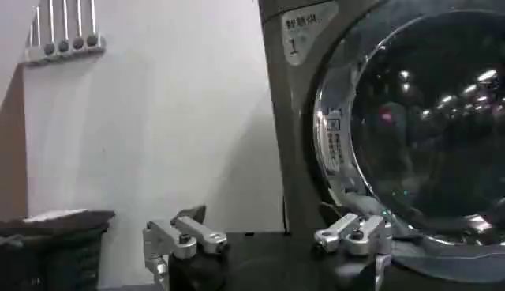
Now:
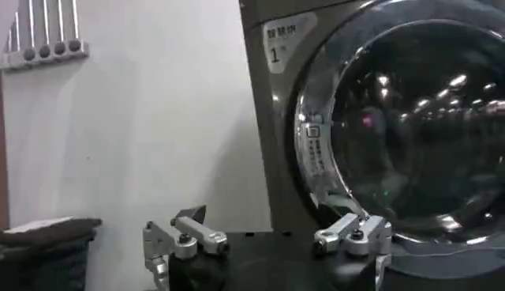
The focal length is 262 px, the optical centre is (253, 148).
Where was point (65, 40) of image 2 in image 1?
[83, 35]
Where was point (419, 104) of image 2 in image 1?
[443, 101]
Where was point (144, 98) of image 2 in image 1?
[158, 93]
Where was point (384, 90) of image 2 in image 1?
[406, 85]
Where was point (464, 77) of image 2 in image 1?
[494, 71]
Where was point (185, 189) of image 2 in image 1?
[197, 184]
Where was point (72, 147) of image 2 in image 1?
[88, 140]
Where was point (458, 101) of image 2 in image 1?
[486, 98]
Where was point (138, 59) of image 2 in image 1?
[153, 54]
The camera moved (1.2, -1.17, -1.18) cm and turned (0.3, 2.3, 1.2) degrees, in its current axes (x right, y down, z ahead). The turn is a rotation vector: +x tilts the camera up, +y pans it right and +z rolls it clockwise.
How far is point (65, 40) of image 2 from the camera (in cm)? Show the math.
Match in image 1: (83, 35)
Lens distortion: small
Without the rotation = (83, 35) rotated by (-0.3, -2.3, -1.2) degrees = (66, 37)
Disparity in y = 37 − 40 = -3 px, too small to triangulate
Estimated depth ≈ 147.8 cm
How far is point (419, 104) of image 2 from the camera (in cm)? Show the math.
Match in image 1: (443, 101)
Lens distortion: small
Without the rotation = (443, 101) rotated by (-0.3, -2.3, -1.2) degrees = (426, 100)
Disparity in x = 426 − 419 = 7 px, too small to triangulate
Estimated depth ≈ 56.7 cm
